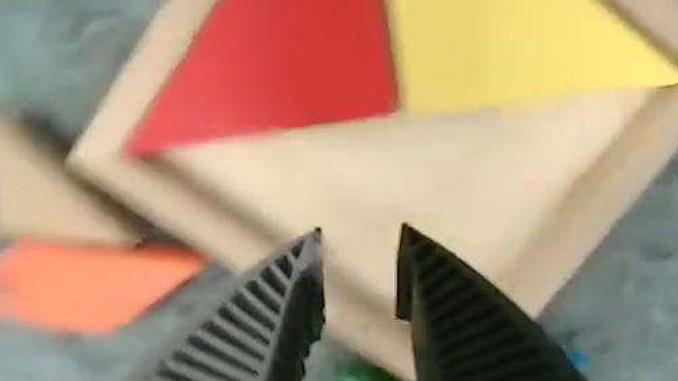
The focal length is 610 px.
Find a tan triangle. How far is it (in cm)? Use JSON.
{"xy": [38, 201], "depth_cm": 15.7}
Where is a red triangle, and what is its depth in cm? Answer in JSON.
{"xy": [289, 51], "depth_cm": 15.0}
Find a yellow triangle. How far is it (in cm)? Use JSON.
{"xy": [493, 26], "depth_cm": 15.0}
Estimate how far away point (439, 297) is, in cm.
10.5
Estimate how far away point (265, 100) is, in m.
0.15
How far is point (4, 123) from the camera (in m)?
0.16
